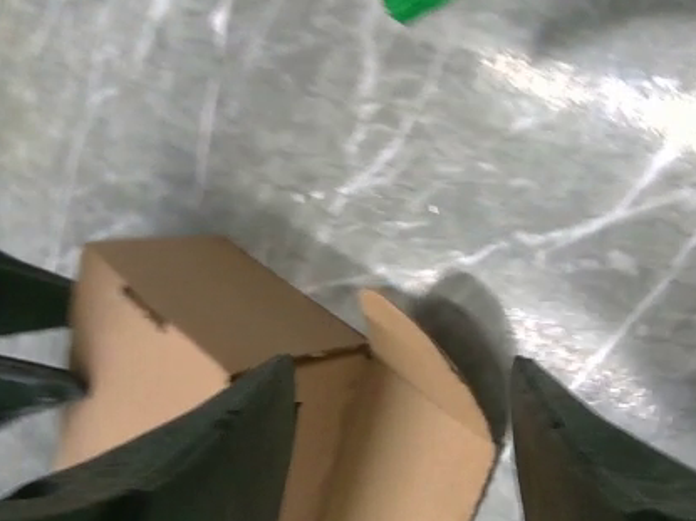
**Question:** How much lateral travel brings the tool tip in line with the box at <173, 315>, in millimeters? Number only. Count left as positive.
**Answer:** +77

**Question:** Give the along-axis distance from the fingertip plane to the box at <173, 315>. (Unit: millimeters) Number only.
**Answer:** 51

